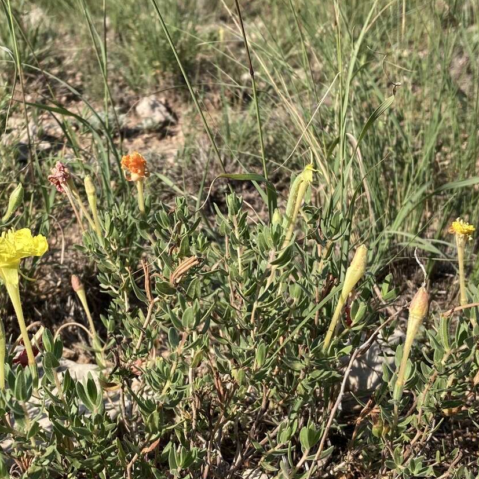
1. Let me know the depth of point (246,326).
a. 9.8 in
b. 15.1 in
b
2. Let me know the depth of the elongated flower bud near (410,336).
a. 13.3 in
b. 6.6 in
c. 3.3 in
a
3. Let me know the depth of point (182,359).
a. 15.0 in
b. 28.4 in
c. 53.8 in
a
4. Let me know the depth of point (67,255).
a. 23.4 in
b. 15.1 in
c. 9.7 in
a
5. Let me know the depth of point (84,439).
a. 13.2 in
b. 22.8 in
a
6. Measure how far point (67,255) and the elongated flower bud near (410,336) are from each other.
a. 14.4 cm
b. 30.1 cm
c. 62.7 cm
b
